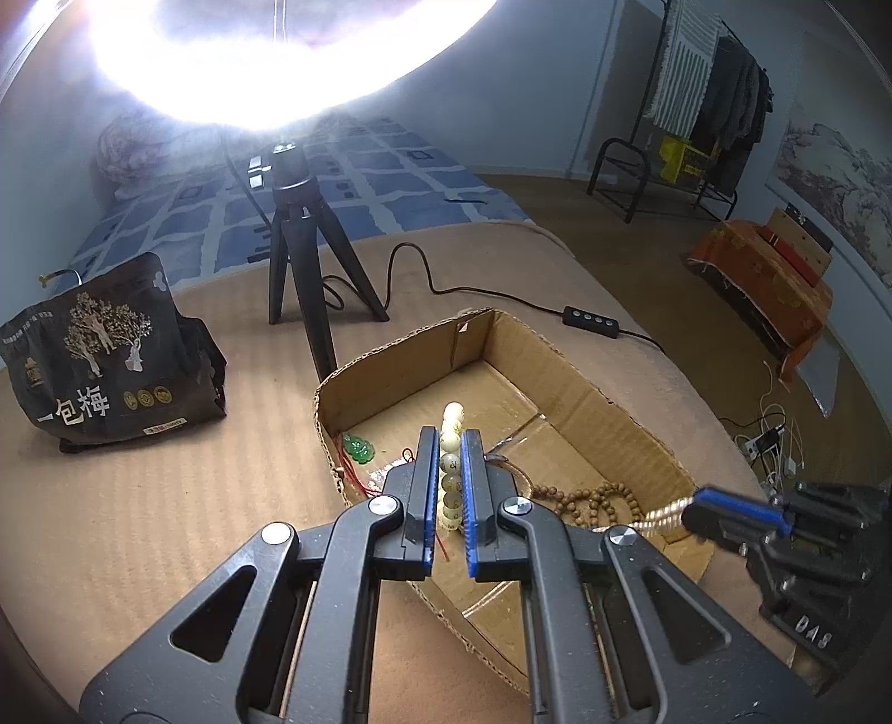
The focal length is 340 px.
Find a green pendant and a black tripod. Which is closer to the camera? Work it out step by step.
Green pendant: at (360, 445), depth ≈ 23.9 cm
Black tripod: at (296, 245), depth ≈ 20.8 cm
Compare the depths: 20.8 < 23.9
Closer to the camera: black tripod
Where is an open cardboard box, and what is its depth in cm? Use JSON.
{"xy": [604, 405], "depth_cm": 23.2}
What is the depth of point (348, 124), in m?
1.020
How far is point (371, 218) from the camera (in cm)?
51.0
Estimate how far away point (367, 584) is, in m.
0.056
